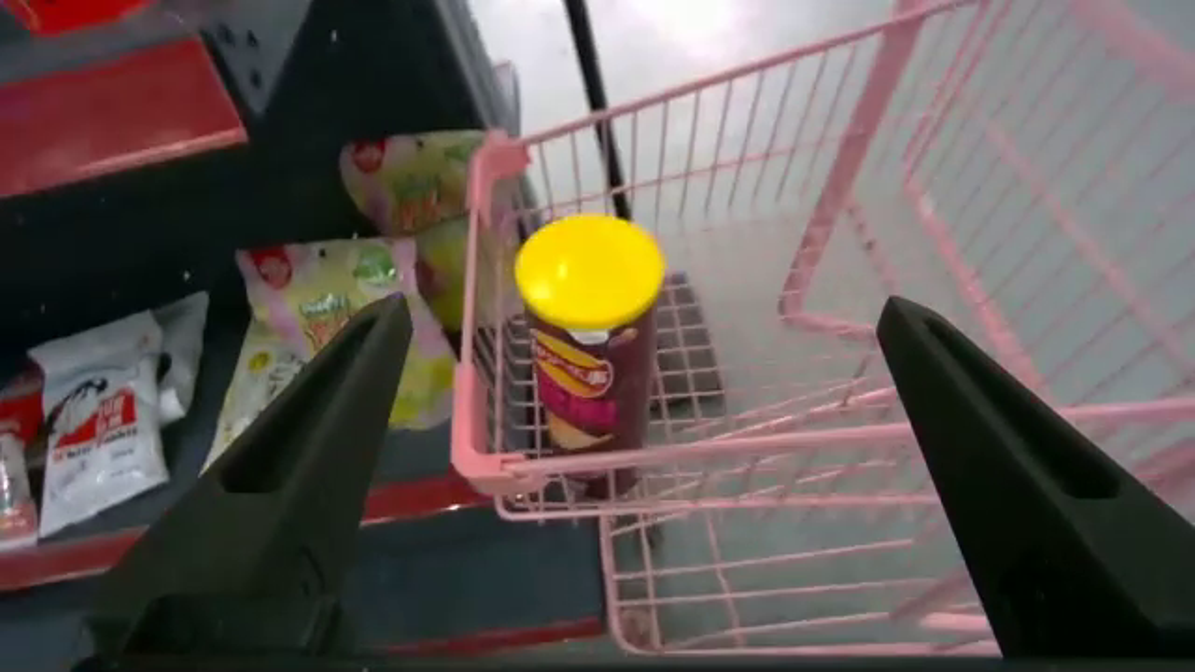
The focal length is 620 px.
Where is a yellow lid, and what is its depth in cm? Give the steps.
Pixel: (590, 258)
Edges: (516, 272), (663, 272)
Size in the image = 663 - 516 = 147 px
Physical size ≈ 6.7 cm
Depth = focal length × physical size / size in the image = 620 × 6.7 / 147 = 28.3 cm
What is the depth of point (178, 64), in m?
0.25
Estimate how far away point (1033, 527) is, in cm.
8.1
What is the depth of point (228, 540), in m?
0.07
